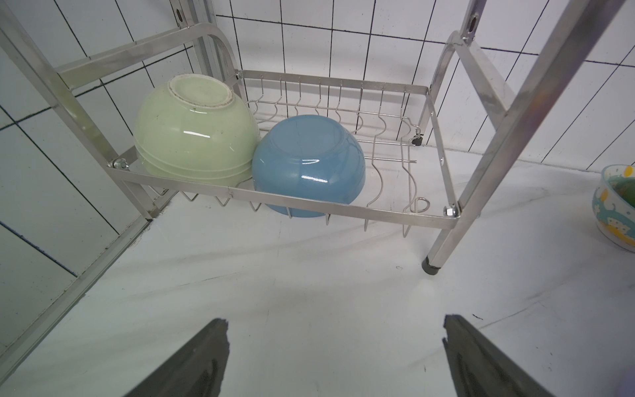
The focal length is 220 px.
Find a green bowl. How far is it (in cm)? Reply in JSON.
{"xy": [195, 138], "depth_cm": 17.3}
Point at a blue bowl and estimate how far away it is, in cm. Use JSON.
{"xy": [310, 161], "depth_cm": 17.6}
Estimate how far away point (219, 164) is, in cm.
18.6
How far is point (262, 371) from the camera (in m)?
0.153
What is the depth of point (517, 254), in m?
0.232
